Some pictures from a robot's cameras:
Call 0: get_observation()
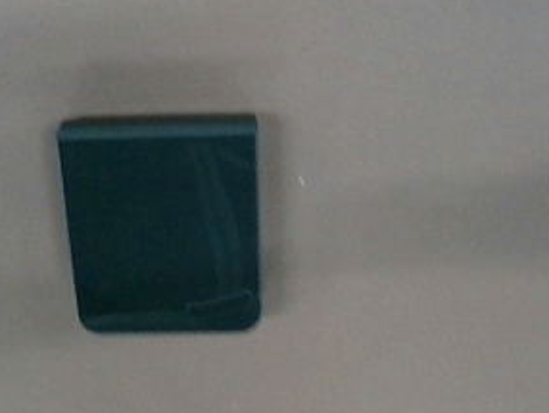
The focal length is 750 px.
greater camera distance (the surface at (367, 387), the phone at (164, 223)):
the surface at (367, 387)
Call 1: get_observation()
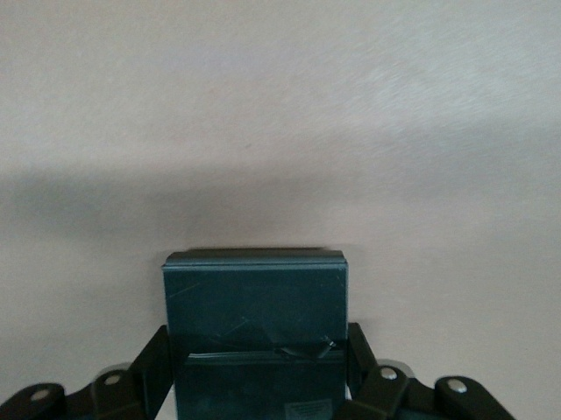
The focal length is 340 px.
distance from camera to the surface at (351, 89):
136 millimeters
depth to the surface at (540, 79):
136 millimeters
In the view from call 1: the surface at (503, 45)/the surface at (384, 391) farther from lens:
the surface at (503, 45)
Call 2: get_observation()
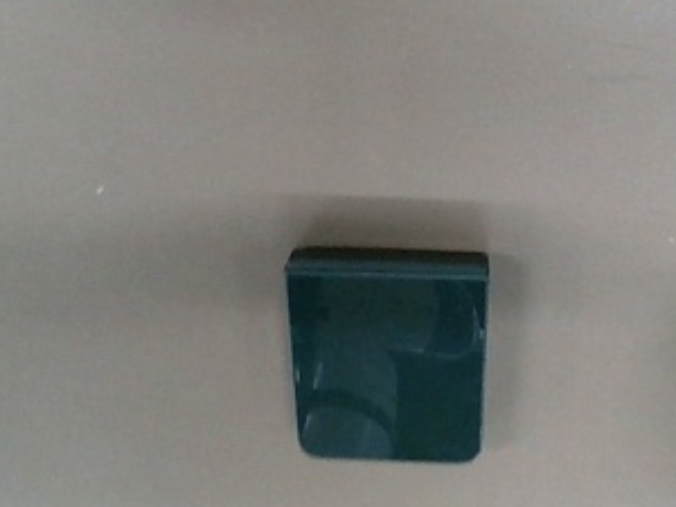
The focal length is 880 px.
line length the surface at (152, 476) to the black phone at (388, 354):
125 millimeters
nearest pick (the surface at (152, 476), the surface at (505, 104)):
the surface at (505, 104)
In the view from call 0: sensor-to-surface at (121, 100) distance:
268 millimeters
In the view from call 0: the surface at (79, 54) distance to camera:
262 millimeters
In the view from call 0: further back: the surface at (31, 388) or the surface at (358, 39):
the surface at (31, 388)
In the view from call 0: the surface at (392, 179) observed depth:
281 millimeters
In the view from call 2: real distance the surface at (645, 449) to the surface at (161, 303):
195 millimeters
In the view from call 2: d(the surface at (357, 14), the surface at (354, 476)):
184 millimeters
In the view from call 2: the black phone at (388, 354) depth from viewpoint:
316 millimeters
